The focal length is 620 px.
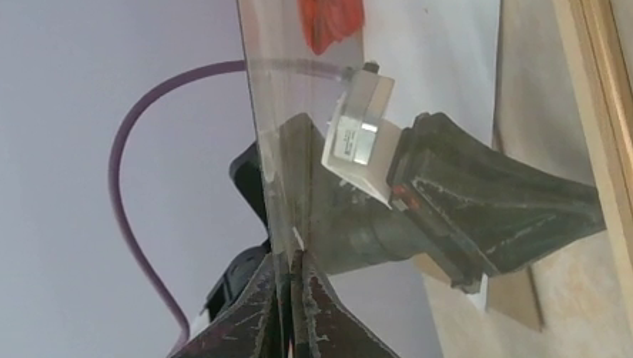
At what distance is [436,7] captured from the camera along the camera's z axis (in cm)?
53.4

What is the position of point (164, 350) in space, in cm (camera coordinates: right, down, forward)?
(-19.7, 22.2, 79.8)

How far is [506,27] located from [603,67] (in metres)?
0.110

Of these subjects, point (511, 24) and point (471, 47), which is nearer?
point (511, 24)

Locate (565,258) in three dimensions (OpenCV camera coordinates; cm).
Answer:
(18.2, 5.8, 45.1)

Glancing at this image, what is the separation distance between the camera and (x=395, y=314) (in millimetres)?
848

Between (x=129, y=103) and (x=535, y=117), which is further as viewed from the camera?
(x=129, y=103)

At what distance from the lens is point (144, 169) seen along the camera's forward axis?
2.591ft

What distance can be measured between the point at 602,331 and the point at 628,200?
12.3cm

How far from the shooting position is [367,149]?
1.185ft

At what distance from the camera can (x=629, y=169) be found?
34.6cm

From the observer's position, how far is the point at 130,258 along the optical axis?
0.788 meters

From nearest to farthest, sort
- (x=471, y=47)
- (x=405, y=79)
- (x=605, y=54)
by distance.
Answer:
(x=605, y=54), (x=471, y=47), (x=405, y=79)

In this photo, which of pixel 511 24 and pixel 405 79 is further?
pixel 405 79

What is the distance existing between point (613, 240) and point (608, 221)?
11 millimetres

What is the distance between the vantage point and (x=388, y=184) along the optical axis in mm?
371

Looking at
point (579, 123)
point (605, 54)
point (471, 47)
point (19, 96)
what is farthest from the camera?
point (19, 96)

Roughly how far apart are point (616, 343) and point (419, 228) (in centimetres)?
16.3

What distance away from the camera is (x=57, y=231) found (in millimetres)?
771

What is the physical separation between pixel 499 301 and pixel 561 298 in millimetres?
108

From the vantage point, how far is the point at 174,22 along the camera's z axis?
793 millimetres

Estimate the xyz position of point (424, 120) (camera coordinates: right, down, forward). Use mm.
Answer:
(68, -37, 389)

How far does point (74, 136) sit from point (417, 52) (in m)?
0.444
